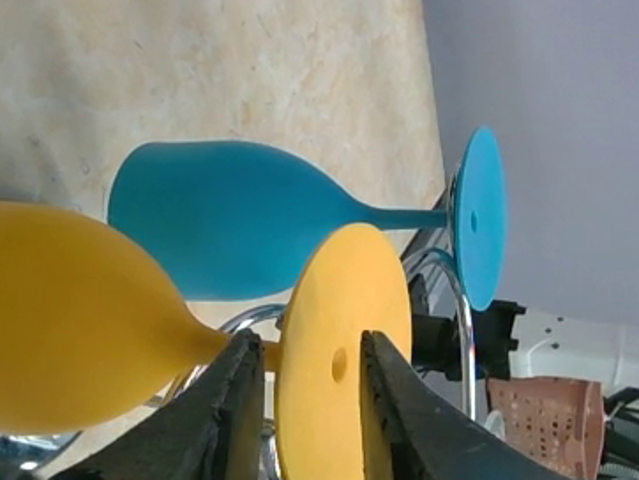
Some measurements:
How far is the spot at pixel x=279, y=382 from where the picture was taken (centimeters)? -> 14.6
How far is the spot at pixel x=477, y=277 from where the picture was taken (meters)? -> 0.282
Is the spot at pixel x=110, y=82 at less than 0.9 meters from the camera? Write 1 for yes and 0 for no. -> 1
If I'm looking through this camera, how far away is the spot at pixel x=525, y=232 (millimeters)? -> 1043
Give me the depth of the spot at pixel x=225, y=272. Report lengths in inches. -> 12.1
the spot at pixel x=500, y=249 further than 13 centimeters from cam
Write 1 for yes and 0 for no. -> 1
